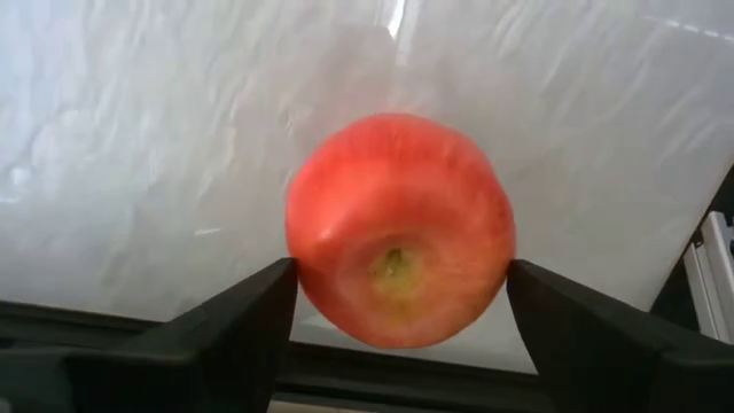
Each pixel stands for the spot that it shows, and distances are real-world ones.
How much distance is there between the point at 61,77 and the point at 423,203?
5.29 inches

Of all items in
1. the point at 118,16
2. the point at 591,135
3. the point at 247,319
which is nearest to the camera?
the point at 247,319

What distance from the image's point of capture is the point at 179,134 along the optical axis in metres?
0.136

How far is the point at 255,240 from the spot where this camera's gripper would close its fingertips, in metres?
0.072

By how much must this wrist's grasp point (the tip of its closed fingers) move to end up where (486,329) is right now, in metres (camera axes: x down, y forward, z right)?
(0.037, 0.063, 0.044)

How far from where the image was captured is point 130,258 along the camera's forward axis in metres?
0.153

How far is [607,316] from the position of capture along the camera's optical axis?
0.070 metres

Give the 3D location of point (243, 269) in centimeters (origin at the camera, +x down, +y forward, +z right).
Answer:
(2.5, 15.7, -5.4)

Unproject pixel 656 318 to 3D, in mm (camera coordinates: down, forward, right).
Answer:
(21, 70, 54)

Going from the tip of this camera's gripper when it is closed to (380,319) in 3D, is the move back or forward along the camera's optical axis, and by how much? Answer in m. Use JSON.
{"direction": "back", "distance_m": 0.020}

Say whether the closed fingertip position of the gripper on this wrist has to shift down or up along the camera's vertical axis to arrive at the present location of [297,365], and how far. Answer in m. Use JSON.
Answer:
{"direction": "down", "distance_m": 0.049}

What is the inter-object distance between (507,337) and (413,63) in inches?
5.11

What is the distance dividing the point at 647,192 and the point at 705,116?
34 mm

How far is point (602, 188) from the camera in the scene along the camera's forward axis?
15.2cm

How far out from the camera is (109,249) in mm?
151

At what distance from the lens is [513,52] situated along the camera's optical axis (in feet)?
0.433

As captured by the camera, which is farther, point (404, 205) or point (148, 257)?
point (148, 257)

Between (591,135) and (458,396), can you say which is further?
(458,396)

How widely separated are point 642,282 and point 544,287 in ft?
0.385

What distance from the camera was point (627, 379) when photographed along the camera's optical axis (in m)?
0.064

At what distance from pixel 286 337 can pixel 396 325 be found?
0.097 ft

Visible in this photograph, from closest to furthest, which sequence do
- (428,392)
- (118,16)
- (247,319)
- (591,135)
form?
(247,319)
(118,16)
(591,135)
(428,392)

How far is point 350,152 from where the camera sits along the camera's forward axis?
93 millimetres

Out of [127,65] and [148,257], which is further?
[148,257]

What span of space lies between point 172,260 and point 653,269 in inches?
8.30

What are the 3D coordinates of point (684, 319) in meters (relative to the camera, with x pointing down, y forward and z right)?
(0.051, 0.173, 0.147)

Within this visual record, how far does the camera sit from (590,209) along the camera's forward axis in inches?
6.10
